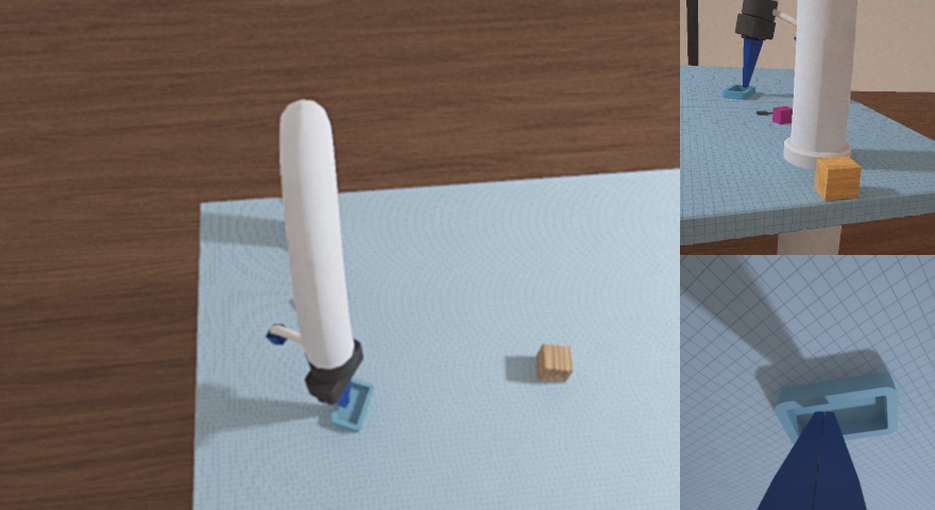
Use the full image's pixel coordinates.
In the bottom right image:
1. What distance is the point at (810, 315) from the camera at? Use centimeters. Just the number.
13.4
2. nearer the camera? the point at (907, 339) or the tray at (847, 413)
point at (907, 339)
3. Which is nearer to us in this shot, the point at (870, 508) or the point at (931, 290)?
point at (931, 290)
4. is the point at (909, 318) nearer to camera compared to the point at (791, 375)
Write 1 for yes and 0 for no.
1
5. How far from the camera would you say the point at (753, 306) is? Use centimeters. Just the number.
13.4
